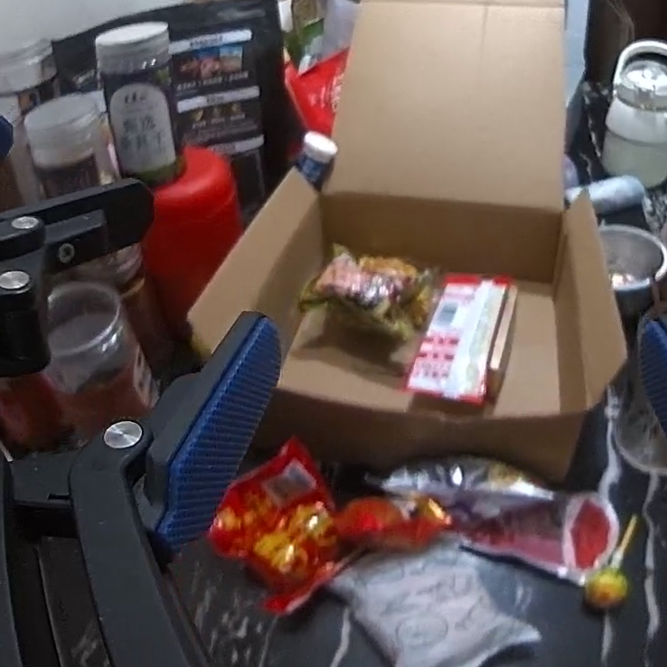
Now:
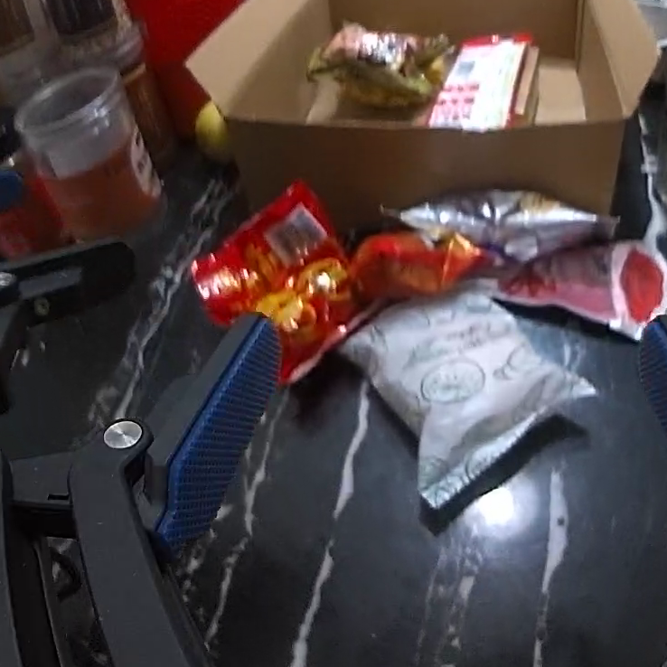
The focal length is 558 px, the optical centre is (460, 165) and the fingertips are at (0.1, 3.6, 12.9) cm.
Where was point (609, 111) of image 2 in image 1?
[574, 399]
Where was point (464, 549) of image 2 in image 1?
out of view
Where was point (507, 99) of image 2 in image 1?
[484, 356]
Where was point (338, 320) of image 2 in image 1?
[326, 559]
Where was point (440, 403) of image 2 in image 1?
[410, 646]
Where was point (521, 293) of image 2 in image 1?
[484, 541]
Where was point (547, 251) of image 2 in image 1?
[508, 511]
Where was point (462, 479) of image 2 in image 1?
out of view
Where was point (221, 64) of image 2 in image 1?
[218, 308]
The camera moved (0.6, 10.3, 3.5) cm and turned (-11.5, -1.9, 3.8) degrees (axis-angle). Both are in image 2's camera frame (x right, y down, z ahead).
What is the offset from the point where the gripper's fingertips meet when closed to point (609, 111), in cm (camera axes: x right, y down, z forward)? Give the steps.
Match in image 1: (574, 399)
Lens distortion: too large to triangulate
Depth ≈ 34.4 cm
Right of the camera ≈ 9.5 cm
Down from the camera ≈ -3.4 cm
Offset = (right, down, depth) - fingertips = (9.5, -3.4, 34.4) - (0.1, 3.6, 12.9) = (9.4, -7.0, 21.5) cm
Is that point where the fingertips would close? no
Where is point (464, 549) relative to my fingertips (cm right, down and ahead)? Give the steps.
Match in image 1: out of view, so can't triangulate
Depth ≈ 19.6 cm
Right of the camera ≈ 0.2 cm
Down from the camera ≈ 16.3 cm
Offset = (right, down, depth) - fingertips = (0.2, 16.3, 19.6) - (0.1, 3.6, 12.9) = (0.1, 12.7, 6.7) cm
Is that point where the fingertips would close? no
